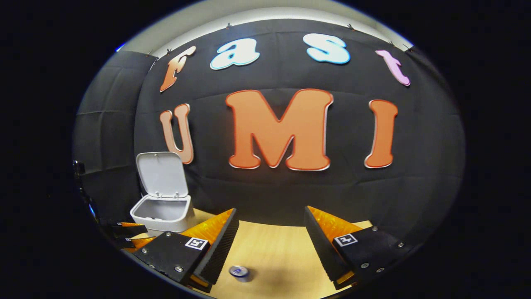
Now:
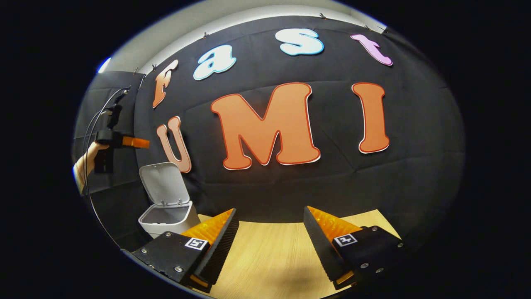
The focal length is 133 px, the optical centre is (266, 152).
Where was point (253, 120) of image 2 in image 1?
[269, 120]
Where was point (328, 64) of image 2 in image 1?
[351, 75]
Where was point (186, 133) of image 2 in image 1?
[193, 123]
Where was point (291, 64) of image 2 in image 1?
[315, 70]
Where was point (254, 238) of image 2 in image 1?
[248, 238]
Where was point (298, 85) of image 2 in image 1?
[321, 92]
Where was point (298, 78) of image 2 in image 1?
[321, 85]
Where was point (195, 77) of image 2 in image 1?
[211, 66]
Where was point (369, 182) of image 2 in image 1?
[367, 194]
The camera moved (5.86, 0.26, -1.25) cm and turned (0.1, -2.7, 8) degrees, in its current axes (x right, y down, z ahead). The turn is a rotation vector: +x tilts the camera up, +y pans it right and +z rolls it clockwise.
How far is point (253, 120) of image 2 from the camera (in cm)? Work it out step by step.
In image 1: (269, 120)
Lens distortion: too large to triangulate
Depth by eye ~ 44.4 cm
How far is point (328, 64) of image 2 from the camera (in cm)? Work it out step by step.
In image 1: (351, 75)
Lens distortion: too large to triangulate
Depth by eye ~ 34.4 cm
